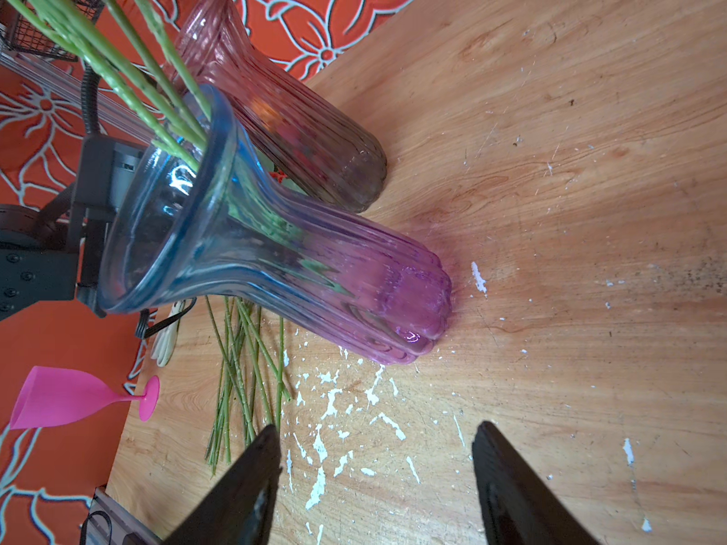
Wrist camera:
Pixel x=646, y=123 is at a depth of 21.0 centimetres.
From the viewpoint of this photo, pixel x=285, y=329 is 40.9 centimetres away.
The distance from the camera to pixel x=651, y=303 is 18.4 centimetres.
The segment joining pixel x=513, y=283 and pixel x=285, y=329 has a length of 28.6 centimetres.
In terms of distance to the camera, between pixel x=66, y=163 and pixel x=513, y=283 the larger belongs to pixel x=66, y=163.
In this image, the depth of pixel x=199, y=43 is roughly 26.8 centimetres.
